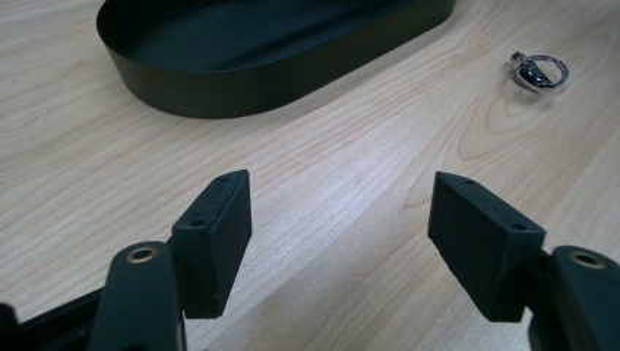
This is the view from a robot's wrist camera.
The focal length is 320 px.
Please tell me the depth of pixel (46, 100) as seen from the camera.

18.9 centimetres.

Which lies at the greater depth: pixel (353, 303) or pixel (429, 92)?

Pixel (429, 92).

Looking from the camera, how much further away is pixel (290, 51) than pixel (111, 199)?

7.5 centimetres.

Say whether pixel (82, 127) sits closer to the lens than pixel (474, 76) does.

Yes.

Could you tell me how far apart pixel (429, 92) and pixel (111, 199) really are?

18.6 centimetres.

